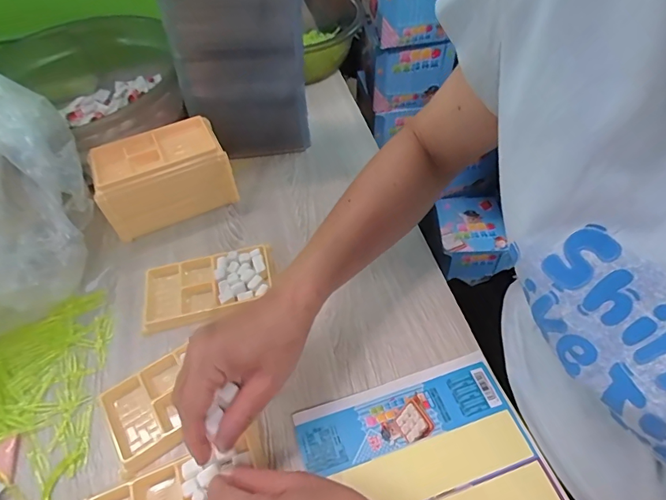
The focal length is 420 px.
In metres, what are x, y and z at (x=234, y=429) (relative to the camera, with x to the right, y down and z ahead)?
(-0.069, 0.125, 0.293)

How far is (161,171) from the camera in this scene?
445 millimetres

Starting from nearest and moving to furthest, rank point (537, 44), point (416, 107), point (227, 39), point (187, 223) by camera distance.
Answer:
point (537, 44)
point (227, 39)
point (187, 223)
point (416, 107)

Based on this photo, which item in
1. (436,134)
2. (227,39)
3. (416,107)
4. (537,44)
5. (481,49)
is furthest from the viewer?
(416,107)

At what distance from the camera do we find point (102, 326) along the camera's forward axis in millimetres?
421

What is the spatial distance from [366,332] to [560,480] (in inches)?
7.37

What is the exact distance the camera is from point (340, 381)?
1.203 ft

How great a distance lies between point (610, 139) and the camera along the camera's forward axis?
0.209m

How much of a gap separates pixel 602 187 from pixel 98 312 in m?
0.449

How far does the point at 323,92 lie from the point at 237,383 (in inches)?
21.53

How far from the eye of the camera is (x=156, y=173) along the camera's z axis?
0.444 meters

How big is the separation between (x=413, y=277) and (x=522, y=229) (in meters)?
0.183

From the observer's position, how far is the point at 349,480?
12.44 inches

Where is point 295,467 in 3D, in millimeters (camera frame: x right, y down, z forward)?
(-29, 168, 324)

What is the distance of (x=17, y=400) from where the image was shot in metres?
0.374

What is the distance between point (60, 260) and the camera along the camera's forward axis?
0.403 m

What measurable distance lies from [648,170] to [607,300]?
7.2 centimetres

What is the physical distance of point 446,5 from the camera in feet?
0.957

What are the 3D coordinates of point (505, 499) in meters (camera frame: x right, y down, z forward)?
(0.125, 0.180, 0.304)

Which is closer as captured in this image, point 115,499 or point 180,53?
point 115,499

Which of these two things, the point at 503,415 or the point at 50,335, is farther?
the point at 50,335

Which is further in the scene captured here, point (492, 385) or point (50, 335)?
point (50, 335)

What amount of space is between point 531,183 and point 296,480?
0.787 feet
